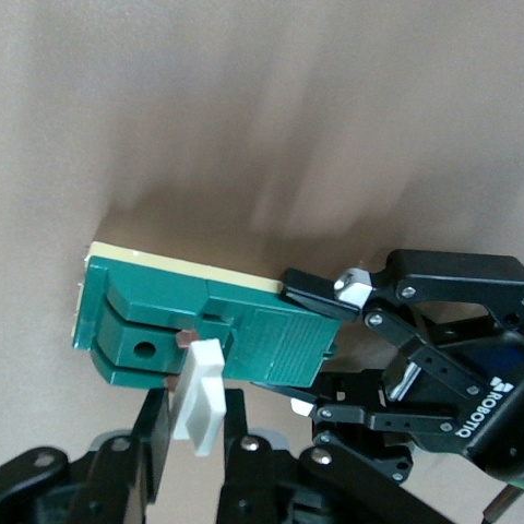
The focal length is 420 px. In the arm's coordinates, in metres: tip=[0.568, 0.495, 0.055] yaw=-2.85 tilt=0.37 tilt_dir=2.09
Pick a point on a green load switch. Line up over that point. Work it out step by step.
Green load switch: pixel (141, 297)
Going straight down, the gripper lands at: (195, 417)
Offset right in the image ≈ -0.018 m
Offset up in the image ≈ 0.042 m
Image right, in the arm's axes = (cos(yaw), sin(yaw)) = (cos(-2.85), sin(-2.85)) = (-0.958, -0.287)
Image up, in the arm's axes = (-sin(yaw), cos(yaw)) = (0.287, -0.958)
Move = offset right · image right + offset up · image up = -0.018 · (-0.958, -0.287) + 0.042 · (0.287, -0.958) = (0.029, -0.035) m
Target = tip + move = (0.568, 0.495) + (0.029, -0.035) = (0.597, 0.460) m
Distance to move = √(0.029² + (-0.035)²) = 0.045 m
Lined up already (within 0.02 m)? 0.045 ≥ 0.02, so no
